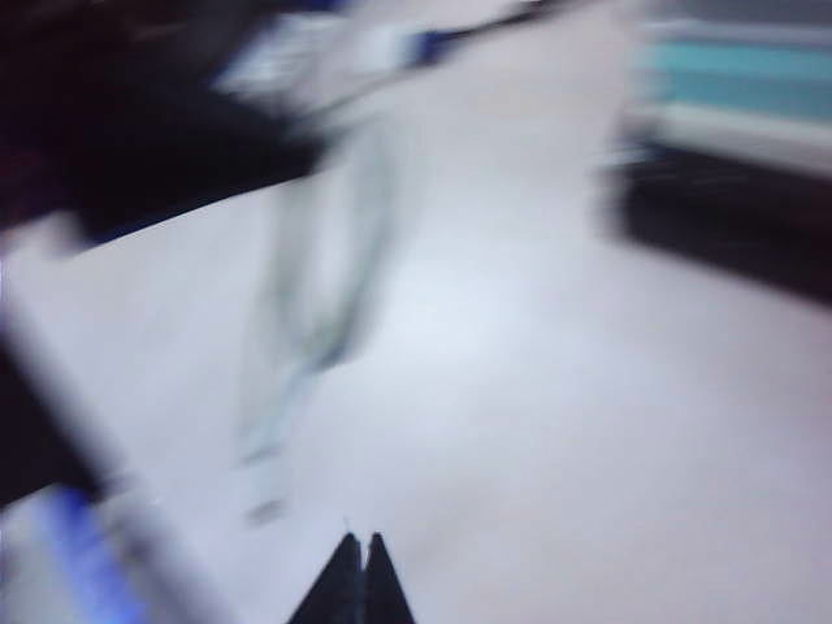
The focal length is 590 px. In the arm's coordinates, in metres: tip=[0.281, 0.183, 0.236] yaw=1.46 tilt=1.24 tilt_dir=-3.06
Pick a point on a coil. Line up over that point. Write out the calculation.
Coil: pixel (324, 280)
Where the gripper would land: below the image
Error right in the image: about -0.188 m
Error up in the image: about 0.263 m
Image right, in the arm's axes = (cos(yaw), sin(yaw)) = (cos(1.46), sin(1.46)) = (0.111, 0.994)
Image up, in the arm's axes = (-sin(yaw), cos(yaw)) = (-0.994, 0.111)
Move = error right * image right + error up * image up = -0.188 * (0.111, 0.994) + 0.263 * (-0.994, 0.111) = (-0.282, -0.158) m
Target = tip + move = (0.281, 0.183) + (-0.282, -0.158) = (-0.001, 0.025) m
Length of the move = sqrt((-0.282)^2 + (-0.158)^2) = 0.323 m
Lined up before the move (within 0.02 m)? 0.323 >= 0.02, so no
